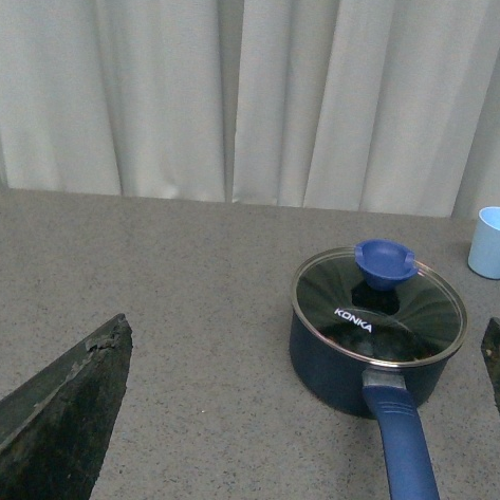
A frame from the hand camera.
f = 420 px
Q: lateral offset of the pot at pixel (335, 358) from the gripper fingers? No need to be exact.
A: It comes to 5 cm right.
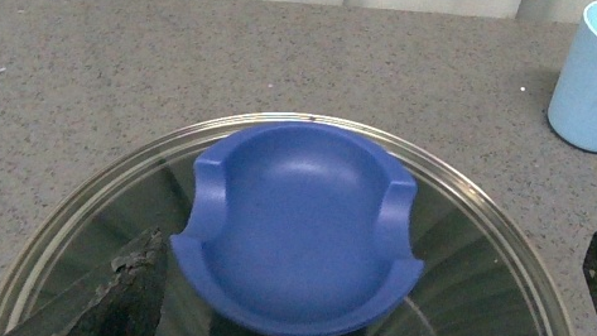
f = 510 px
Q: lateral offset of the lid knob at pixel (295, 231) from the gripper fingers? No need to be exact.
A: It comes to 2 cm left.
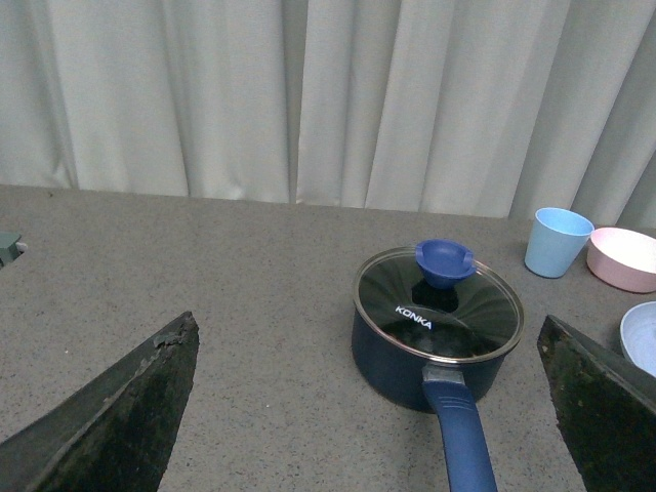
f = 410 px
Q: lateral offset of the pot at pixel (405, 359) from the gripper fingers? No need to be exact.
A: It comes to 6 cm right.
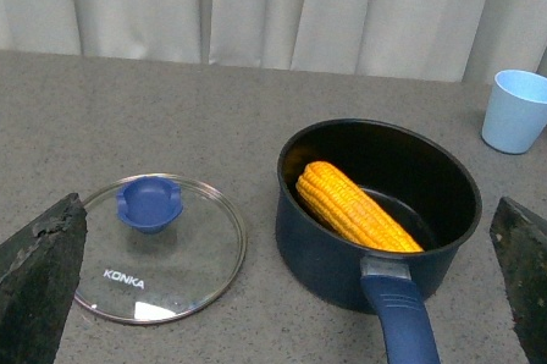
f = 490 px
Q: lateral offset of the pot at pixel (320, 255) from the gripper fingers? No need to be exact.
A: It comes to 5 cm right.
